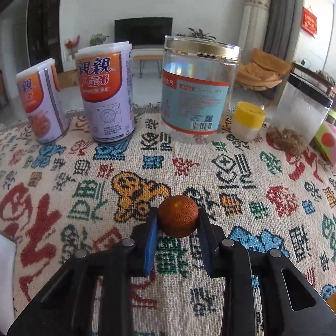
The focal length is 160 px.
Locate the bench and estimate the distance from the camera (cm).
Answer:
(148, 57), 184.6 cm

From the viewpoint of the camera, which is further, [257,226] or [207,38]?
[207,38]

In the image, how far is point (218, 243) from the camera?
3.00 inches

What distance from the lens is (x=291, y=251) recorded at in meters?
0.106

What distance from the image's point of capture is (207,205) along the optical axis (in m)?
0.143

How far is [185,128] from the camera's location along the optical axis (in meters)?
0.187

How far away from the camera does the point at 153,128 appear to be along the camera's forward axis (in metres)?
0.223

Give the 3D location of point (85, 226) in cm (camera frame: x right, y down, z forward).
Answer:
(-7.4, 5.1, 12.3)

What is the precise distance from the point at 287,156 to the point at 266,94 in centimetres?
218.8

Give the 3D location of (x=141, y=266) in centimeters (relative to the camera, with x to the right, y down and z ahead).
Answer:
(-1.3, 4.6, 6.4)

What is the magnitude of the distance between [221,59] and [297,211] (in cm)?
18.9

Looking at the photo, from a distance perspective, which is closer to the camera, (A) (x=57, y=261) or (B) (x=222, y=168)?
(A) (x=57, y=261)

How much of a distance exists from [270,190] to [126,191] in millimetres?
161

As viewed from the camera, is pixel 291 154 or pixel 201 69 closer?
pixel 201 69

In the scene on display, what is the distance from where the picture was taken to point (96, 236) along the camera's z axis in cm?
11.7

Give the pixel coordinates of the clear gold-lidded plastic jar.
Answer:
(197, 88)

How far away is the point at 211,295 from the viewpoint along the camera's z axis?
8.8 cm

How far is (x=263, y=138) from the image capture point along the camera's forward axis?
225mm

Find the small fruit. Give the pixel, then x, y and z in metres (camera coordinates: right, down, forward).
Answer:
[178, 215], at (0.007, 0.032, 0.103)

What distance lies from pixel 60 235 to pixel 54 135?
155 mm
